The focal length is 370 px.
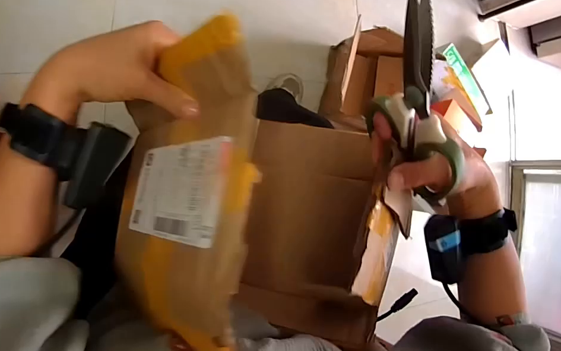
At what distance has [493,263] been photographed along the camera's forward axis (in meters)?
0.294

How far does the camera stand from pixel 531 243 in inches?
51.59

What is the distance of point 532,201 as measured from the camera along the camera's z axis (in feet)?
4.337

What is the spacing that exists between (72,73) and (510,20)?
190.9 cm

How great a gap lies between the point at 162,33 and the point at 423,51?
0.190 m

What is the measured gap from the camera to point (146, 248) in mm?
281

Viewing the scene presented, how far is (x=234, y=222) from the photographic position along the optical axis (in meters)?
0.221

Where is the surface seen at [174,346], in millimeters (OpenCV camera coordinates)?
(-72, 120, 227)

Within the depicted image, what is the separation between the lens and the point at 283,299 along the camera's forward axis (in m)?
0.341

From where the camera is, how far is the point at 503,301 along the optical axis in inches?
11.33

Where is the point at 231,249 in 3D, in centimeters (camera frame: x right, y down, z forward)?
(-2.9, 4.5, 21.6)

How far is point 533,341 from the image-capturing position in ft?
0.873

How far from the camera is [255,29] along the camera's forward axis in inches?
43.04

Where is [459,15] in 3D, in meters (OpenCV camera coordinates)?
(0.784, -0.671, 1.325)

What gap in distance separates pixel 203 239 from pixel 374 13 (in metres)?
1.184
